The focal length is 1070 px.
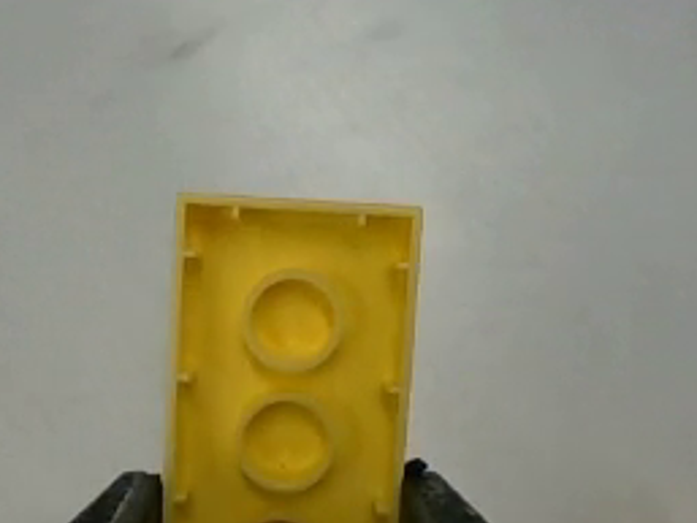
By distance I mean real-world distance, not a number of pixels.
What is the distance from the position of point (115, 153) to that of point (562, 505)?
0.129 meters

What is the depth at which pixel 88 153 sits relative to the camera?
0.802ft

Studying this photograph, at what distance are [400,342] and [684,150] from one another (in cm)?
13.5

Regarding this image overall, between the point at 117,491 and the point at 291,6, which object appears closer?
the point at 117,491

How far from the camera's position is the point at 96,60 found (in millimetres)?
247

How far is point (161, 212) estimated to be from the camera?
24.4 cm

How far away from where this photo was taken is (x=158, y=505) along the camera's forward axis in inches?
5.37

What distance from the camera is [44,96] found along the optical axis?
246 mm

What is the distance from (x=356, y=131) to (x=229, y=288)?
115 mm

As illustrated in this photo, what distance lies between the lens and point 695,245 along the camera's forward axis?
0.813 feet

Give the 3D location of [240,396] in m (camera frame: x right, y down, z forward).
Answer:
(-0.014, 0.018, 0.139)

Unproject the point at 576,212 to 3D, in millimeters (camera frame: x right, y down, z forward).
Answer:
(51, -11, 248)

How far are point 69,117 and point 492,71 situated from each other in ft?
0.320

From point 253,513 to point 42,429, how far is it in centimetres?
11.2

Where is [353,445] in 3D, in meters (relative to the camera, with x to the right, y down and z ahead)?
(0.001, 0.024, 0.140)

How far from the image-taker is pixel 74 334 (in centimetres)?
23.9

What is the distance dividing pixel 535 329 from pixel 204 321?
0.400 ft

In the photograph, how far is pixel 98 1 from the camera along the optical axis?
0.817 ft

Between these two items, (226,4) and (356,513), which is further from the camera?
(226,4)

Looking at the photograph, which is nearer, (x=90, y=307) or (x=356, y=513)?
(x=356, y=513)

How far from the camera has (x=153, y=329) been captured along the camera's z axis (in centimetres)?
24.0
